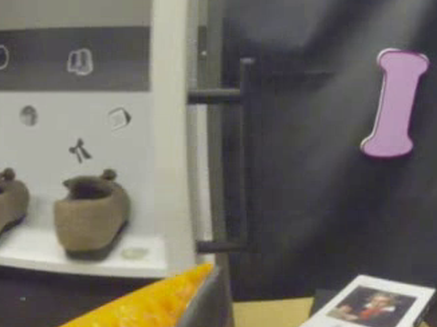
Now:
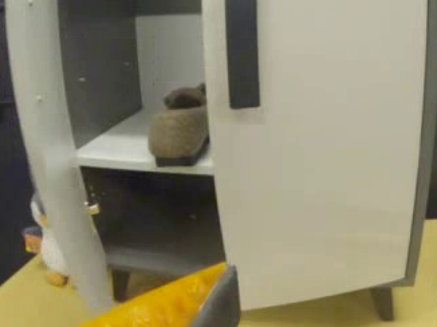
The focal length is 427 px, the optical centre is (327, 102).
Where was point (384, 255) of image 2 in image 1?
out of view
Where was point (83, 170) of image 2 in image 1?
out of view
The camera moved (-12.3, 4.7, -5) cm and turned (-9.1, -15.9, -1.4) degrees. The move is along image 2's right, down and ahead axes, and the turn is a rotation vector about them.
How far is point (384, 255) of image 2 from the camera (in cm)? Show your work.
Match in image 1: out of view, so can't triangulate
Depth by eye: about 56.0 cm
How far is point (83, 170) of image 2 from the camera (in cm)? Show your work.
Match in image 1: out of view, so can't triangulate
Depth by eye: about 55.8 cm
